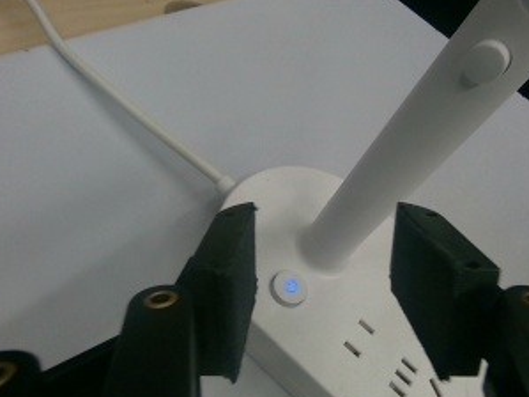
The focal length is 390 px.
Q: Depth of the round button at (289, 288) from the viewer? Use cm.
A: Close to 16.0 cm.
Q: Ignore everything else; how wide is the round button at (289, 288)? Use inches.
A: About 0.6 in.
